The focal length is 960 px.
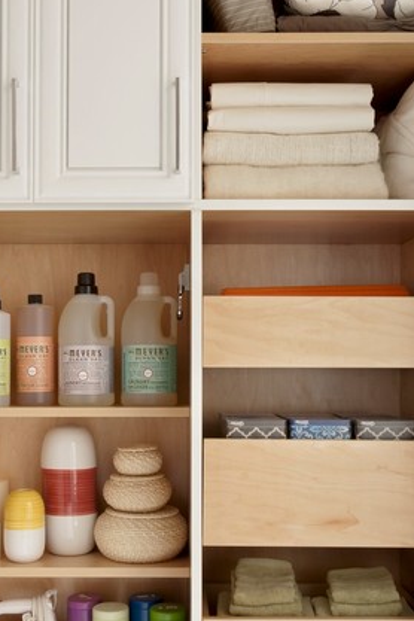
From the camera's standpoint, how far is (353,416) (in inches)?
85.2

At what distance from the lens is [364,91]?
1901 mm

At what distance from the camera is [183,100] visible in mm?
1806

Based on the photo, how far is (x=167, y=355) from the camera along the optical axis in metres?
2.06

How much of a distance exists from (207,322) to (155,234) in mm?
375

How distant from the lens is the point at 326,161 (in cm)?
186

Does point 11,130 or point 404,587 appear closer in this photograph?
point 11,130

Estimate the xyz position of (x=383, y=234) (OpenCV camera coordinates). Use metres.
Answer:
(0.39, -0.17, 2.16)

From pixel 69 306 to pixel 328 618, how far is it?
2.83 ft

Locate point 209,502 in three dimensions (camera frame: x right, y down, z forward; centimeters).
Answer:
(0, 37, 181)

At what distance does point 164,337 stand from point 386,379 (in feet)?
1.81

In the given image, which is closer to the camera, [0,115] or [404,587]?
[0,115]

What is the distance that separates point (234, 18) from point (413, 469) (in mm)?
922

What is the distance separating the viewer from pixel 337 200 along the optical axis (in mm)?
1828

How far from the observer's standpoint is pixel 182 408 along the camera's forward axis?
1.93m

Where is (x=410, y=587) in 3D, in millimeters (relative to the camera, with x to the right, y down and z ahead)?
(457, 623, 2125)

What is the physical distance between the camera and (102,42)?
1.81 meters

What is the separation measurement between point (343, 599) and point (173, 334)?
0.71m

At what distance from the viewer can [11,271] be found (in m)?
2.27

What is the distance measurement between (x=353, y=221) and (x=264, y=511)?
0.60 m
